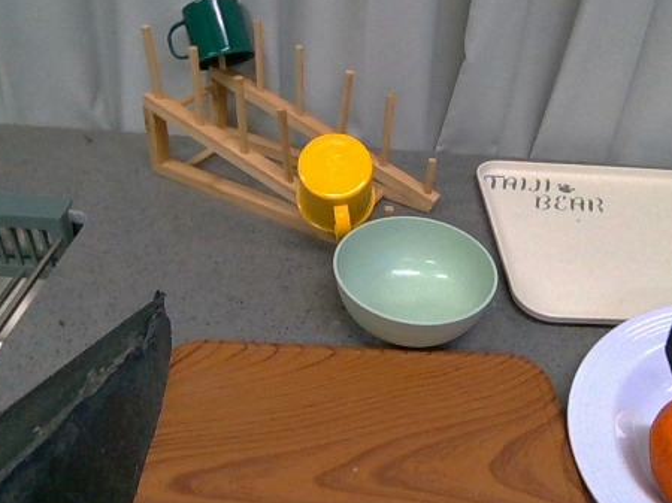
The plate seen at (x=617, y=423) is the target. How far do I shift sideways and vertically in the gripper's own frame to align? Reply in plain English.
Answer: To center the plate seen at (x=617, y=423) on the tool axis, the gripper moves 17.2 centimetres to the right and 26.8 centimetres down.
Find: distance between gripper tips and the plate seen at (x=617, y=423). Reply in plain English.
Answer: Approximately 38.1 centimetres.
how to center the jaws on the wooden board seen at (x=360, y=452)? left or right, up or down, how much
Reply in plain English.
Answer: Shift it 0.9 centimetres to the left and 27.3 centimetres down.
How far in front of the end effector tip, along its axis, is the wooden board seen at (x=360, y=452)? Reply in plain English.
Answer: 18.9 centimetres.
